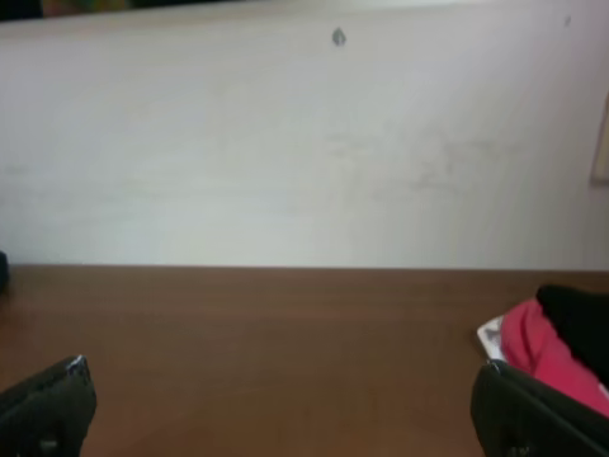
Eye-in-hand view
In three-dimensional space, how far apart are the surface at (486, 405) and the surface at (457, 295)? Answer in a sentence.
From the surface at (486, 405) to the surface at (457, 295) it is 20 in.
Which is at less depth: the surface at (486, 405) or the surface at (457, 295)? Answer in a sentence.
When the surface at (486, 405) and the surface at (457, 295) are compared by distance to the camera, the closer is the surface at (486, 405).
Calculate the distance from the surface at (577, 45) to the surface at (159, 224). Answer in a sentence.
The surface at (577, 45) and the surface at (159, 224) are 25 in apart.
